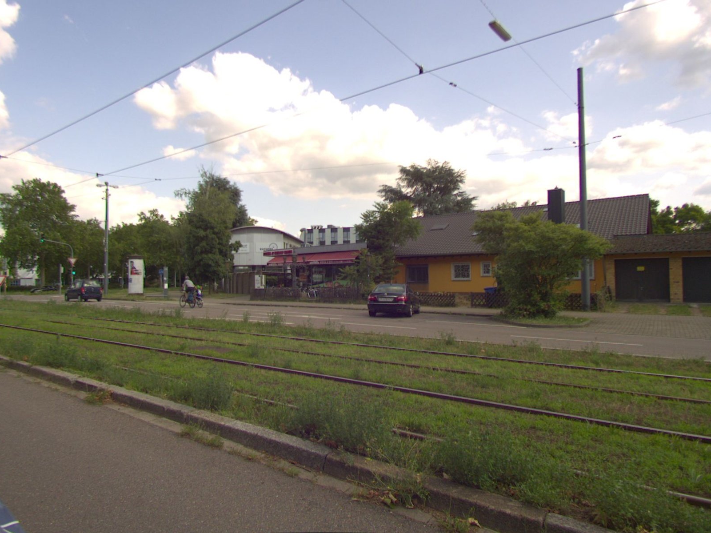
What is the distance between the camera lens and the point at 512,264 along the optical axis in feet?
62.7

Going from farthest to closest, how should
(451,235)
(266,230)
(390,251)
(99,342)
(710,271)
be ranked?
1. (266,230)
2. (451,235)
3. (390,251)
4. (710,271)
5. (99,342)

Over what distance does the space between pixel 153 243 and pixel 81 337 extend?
59103 millimetres

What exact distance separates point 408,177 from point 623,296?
3920 centimetres

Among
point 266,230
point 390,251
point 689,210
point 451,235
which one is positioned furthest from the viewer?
point 266,230

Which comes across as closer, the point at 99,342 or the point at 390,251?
the point at 99,342

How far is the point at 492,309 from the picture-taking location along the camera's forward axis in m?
23.5

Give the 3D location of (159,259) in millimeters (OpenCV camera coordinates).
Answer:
(-30242, -994, 66530)

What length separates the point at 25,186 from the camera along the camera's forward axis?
231 ft

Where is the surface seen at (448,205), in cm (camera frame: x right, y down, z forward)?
(1201, -768, 5853)

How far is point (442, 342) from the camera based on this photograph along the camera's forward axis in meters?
9.81

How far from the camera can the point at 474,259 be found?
3245 centimetres

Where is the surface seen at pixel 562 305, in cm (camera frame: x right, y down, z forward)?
(832, 152, 1854)

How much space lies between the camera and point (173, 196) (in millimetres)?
46715

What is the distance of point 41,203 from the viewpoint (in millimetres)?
69194

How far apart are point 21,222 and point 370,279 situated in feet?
207

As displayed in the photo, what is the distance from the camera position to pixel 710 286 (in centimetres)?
2310

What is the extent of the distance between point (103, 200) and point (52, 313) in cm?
2488

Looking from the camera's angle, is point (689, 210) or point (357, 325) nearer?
point (357, 325)

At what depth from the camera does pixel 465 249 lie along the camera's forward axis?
32389 mm

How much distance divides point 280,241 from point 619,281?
49855 millimetres

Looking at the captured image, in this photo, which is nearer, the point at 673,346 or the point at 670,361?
the point at 670,361

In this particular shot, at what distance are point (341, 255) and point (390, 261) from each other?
13.5 feet
